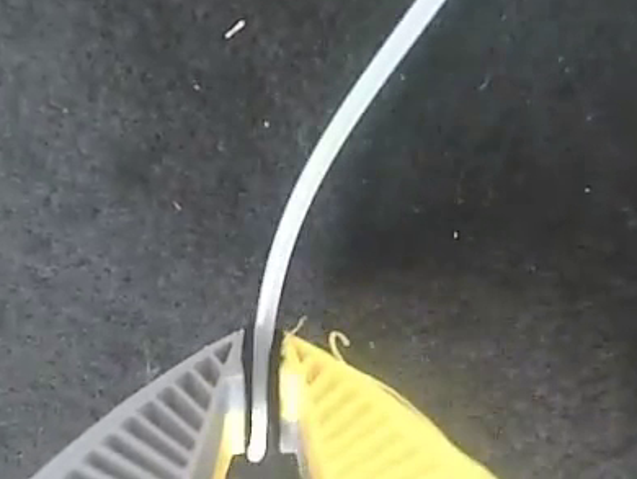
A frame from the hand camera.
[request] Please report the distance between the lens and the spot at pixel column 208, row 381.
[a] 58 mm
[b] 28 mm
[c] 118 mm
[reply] [c] 118 mm
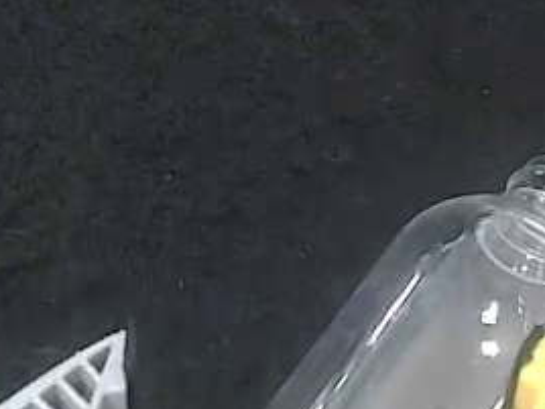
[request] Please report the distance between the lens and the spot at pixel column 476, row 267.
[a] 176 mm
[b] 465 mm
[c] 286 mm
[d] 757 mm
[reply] [a] 176 mm
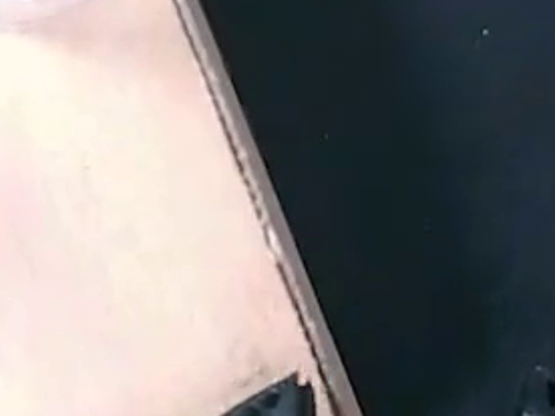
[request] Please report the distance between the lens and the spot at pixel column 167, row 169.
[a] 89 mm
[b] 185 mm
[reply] [b] 185 mm
